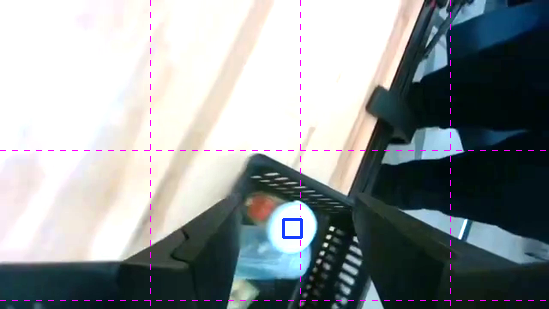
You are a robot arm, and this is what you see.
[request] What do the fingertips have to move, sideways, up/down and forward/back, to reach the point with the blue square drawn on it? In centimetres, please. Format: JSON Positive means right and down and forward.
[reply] {"right_cm": -0.1, "down_cm": 3.7, "forward_cm": 3.9}
